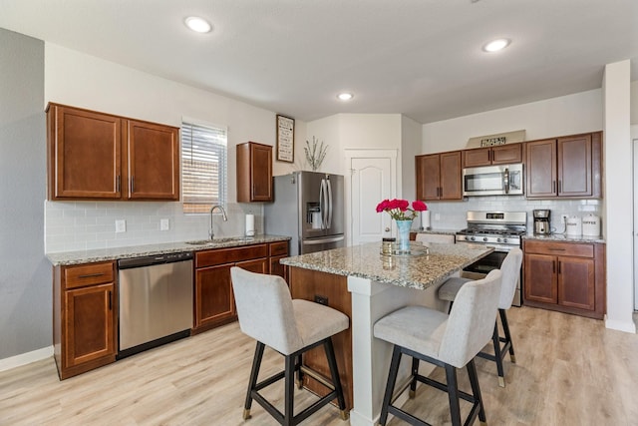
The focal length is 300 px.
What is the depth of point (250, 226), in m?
3.932
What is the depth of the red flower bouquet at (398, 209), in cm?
229.5
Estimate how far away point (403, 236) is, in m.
2.334
